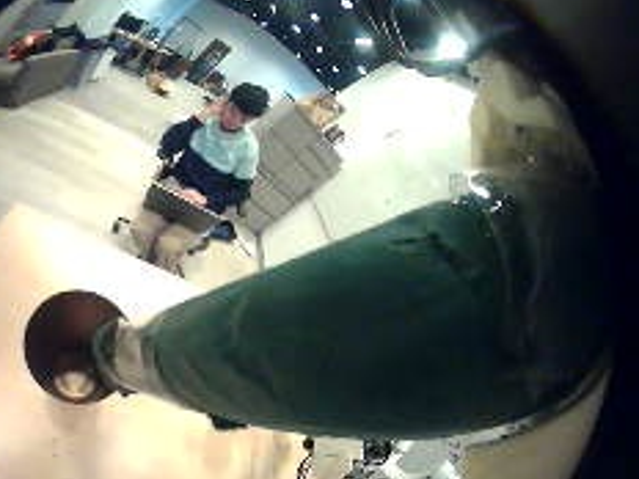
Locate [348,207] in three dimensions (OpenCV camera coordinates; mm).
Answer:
(265, -287, 1986)

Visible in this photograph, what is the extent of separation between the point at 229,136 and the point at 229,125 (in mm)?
60

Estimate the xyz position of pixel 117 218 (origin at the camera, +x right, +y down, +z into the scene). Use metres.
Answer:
(-1.299, -0.239, 0.960)

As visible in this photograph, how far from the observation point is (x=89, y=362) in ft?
0.340

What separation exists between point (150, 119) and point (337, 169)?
265.9 centimetres

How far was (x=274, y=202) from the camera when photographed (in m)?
2.400

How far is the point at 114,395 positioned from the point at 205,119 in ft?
3.845

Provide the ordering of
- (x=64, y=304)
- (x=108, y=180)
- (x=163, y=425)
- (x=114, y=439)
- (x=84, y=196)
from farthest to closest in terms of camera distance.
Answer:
(x=108, y=180), (x=84, y=196), (x=163, y=425), (x=114, y=439), (x=64, y=304)

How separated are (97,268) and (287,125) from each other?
195.9 cm

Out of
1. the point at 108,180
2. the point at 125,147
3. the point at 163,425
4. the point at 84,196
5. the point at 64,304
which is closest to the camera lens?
the point at 64,304

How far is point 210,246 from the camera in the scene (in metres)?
1.760

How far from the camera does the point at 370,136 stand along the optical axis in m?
2.341

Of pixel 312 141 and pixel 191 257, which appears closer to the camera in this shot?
pixel 191 257

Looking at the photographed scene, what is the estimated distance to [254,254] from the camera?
2318mm

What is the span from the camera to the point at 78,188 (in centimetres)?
82.7

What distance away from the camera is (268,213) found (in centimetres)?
248.4

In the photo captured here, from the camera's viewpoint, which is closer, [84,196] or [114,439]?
[114,439]

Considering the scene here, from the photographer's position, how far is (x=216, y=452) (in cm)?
26.7

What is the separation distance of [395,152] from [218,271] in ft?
6.533

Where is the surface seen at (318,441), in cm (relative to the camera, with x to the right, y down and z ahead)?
(3.4, 36.3, 27.5)

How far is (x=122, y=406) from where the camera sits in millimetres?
170

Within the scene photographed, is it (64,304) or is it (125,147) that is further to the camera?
(125,147)

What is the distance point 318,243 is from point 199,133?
132.1 centimetres
